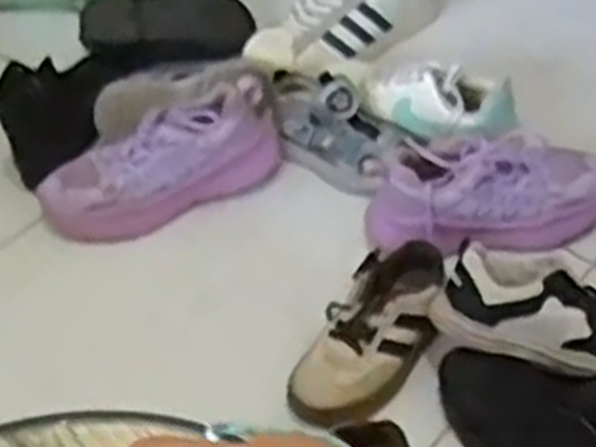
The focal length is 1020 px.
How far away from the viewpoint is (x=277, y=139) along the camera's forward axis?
1.14 metres

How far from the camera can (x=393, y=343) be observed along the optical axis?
93.2cm

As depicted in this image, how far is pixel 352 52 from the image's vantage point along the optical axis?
4.060 ft

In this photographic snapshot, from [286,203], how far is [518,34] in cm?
54.7

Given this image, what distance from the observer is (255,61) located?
1190 millimetres

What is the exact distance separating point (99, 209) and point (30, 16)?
43.8cm

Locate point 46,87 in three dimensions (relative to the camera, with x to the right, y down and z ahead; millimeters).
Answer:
(-276, -150, 1132)

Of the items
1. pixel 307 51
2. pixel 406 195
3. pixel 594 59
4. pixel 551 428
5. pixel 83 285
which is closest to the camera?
pixel 551 428

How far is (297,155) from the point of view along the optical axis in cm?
113.0

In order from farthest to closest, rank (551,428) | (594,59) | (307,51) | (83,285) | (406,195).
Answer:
(594,59)
(307,51)
(83,285)
(406,195)
(551,428)

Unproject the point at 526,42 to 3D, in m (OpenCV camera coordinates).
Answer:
(0.334, -0.266, 1.469)

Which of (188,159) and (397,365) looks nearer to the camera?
(397,365)

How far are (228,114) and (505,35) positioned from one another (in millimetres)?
602

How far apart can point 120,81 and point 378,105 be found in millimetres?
300

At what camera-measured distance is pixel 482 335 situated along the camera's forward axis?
87.7 centimetres

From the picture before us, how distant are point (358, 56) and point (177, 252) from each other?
13.12 inches

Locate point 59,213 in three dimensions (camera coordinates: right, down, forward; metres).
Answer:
(-0.246, -0.010, 1.068)

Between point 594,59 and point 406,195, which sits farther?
point 594,59

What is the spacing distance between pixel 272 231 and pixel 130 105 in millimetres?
215

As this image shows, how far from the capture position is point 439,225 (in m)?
1.00

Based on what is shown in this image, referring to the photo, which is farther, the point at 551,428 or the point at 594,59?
the point at 594,59

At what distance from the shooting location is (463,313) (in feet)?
2.89

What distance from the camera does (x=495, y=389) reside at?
851mm
